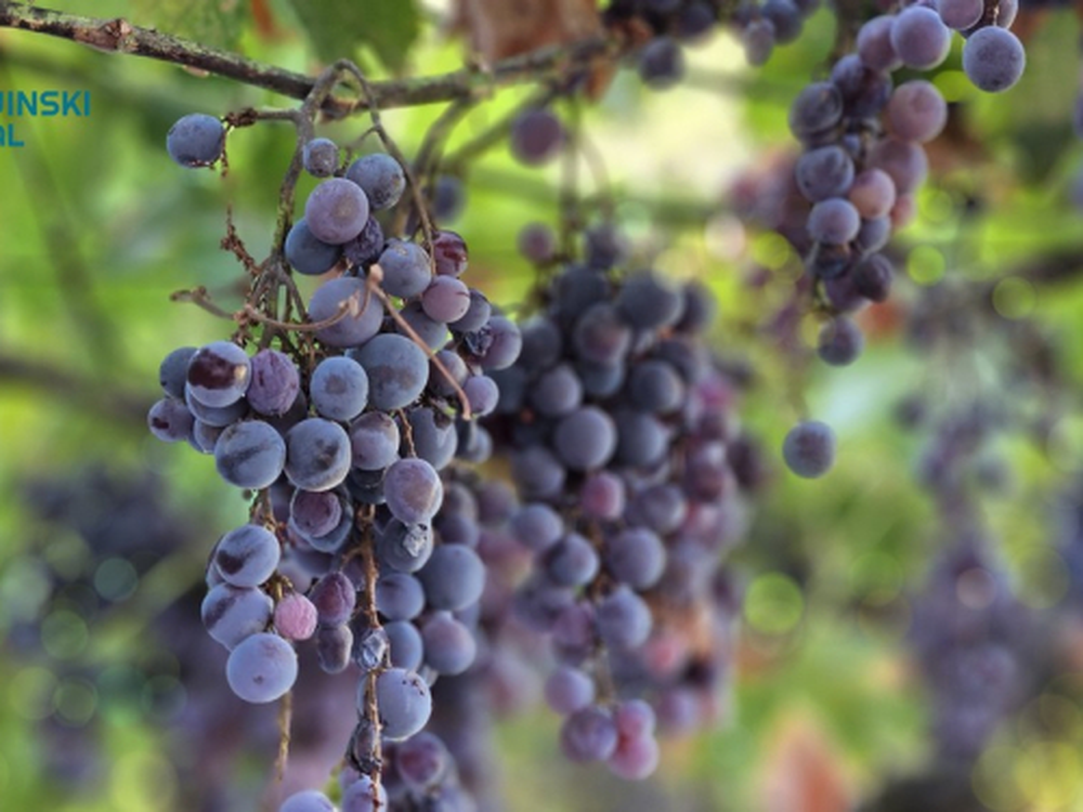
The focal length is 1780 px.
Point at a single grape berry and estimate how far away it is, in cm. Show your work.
Pixel: (993, 59)
Opposite edges: (990, 27), (997, 92)
Size in pixels = √((997 - 990)² + (92 - 27)²) = 65 px
Actual size ≈ 1.4 cm
Depth = focal length × actual size / size in pixels = 1780 × 1.4 / 65 = 38.3 cm
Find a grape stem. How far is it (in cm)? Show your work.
Pixel: (414, 336)
Opposite edges: (369, 269), (471, 414)
Size in pixels = √((471 - 369)² + (414 - 269)²) = 177 px
Actual size ≈ 3.5 cm
Depth = focal length × actual size / size in pixels = 1780 × 3.5 / 177 = 35.2 cm
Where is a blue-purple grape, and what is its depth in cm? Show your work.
Pixel: (393, 371)
Opposite edges: (386, 334), (399, 408)
Size in pixels = √((399 - 386)² + (408 - 334)²) = 75 px
Actual size ≈ 1.5 cm
Depth = focal length × actual size / size in pixels = 1780 × 1.5 / 75 = 35.6 cm
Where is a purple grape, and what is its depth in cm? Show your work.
Pixel: (401, 702)
Opposite edges: (388, 670), (412, 735)
Size in pixels = √((412 - 388)² + (735 - 670)²) = 69 px
Actual size ≈ 1.4 cm
Depth = focal length × actual size / size in pixels = 1780 × 1.4 / 69 = 36.1 cm
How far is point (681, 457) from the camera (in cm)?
50.5
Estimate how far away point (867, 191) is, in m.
0.429
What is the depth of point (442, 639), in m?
0.410
